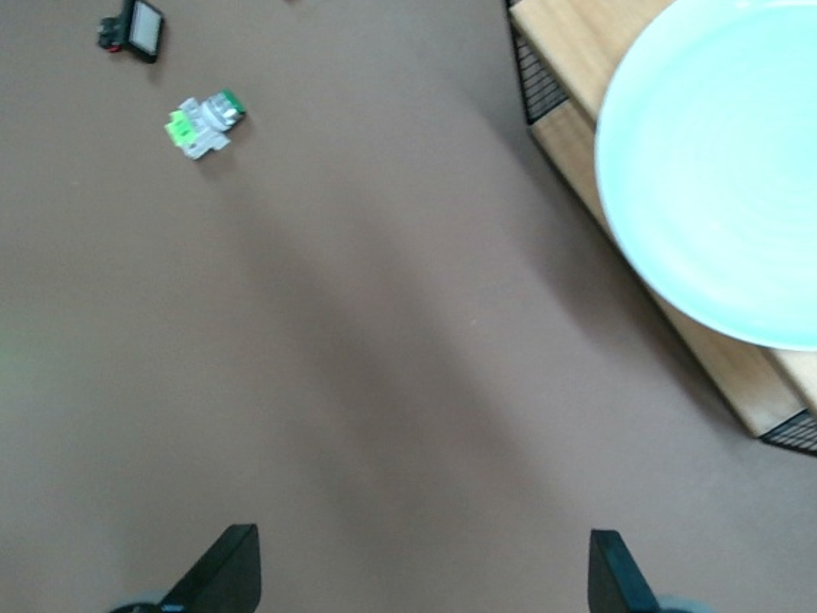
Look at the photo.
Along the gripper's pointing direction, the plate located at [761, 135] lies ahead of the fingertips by 12cm.
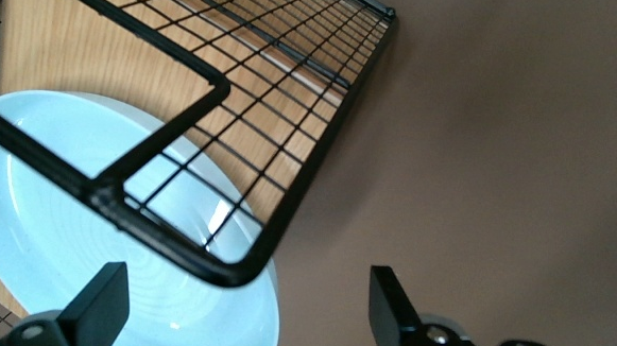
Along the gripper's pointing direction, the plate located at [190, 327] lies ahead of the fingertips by 6cm.
